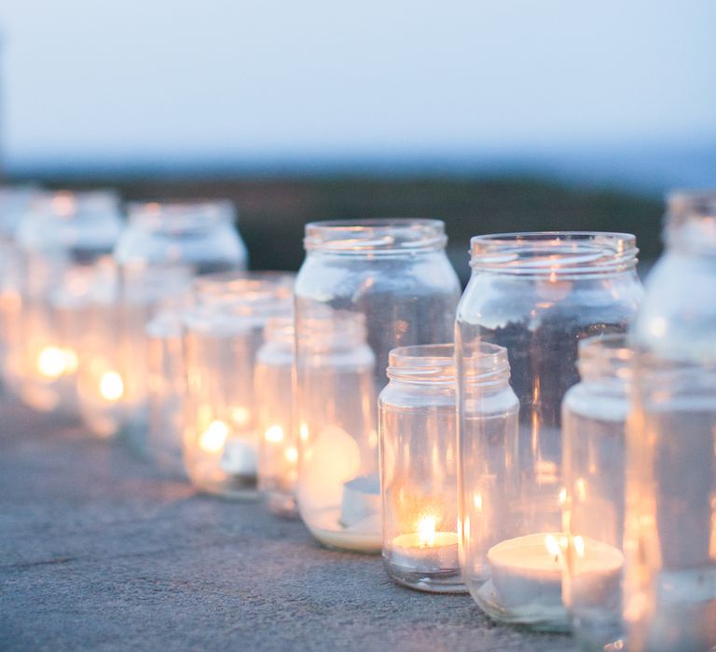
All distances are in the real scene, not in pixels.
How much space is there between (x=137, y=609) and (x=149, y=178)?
29.2 ft

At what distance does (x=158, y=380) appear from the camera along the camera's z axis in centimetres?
313

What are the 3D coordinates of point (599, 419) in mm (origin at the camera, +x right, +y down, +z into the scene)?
(331, 128, 1627)

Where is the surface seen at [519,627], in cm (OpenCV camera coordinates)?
(24, 45, 176)

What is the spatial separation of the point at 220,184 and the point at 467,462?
8067mm

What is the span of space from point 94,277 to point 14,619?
2.12 metres

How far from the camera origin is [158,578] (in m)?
2.11

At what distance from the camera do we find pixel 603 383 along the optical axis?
1622 millimetres

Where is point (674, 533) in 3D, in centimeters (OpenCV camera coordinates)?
(40, 26, 150)

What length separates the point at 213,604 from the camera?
195cm

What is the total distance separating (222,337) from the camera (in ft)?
9.30

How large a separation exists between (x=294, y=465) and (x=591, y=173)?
367 inches

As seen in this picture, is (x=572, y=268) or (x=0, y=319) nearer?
(x=572, y=268)

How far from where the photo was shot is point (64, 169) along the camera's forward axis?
1466cm

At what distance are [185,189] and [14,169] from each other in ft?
18.2

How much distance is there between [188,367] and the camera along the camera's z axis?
2.83 meters

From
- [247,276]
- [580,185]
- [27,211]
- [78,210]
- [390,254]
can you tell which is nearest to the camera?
[390,254]

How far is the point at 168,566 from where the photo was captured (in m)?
2.18

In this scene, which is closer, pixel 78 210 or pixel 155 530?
pixel 155 530

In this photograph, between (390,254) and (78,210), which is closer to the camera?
(390,254)

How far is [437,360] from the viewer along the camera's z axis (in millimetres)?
2008

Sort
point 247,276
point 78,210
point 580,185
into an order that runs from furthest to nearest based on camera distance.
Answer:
point 580,185 > point 78,210 > point 247,276

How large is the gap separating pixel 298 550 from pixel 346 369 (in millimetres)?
362
